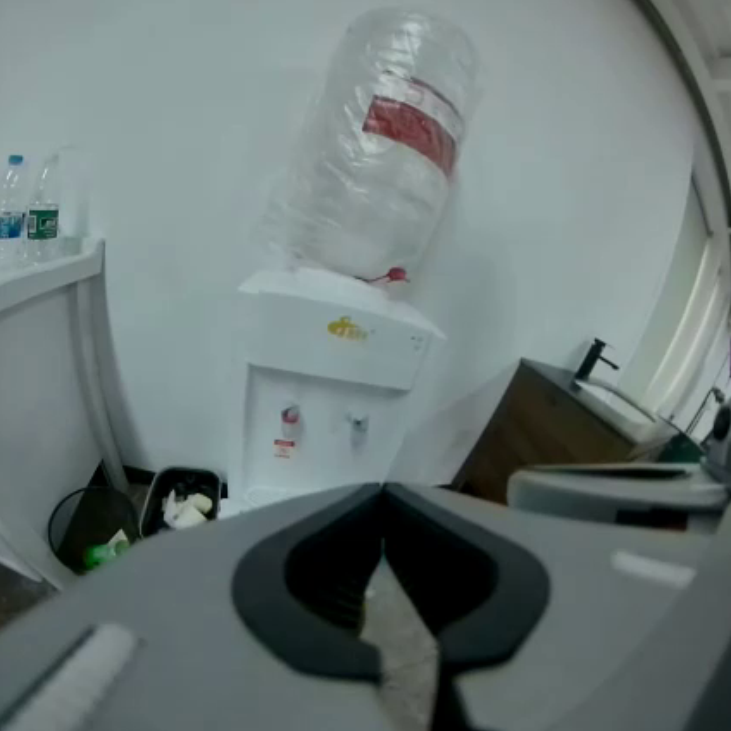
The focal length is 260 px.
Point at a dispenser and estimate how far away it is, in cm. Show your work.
Location: (335, 390)
Edge pixels: (236, 384), (412, 392)
Size in the image = √((412 - 236)² + (392 - 384)²) = 176 px
Actual size ≈ 25.7 cm
Depth = focal length · actual size / size in the image = 260 · 25.7 / 176 = 38.0 cm
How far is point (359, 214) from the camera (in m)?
0.322
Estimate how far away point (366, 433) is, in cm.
44.5
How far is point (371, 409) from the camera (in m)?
0.418
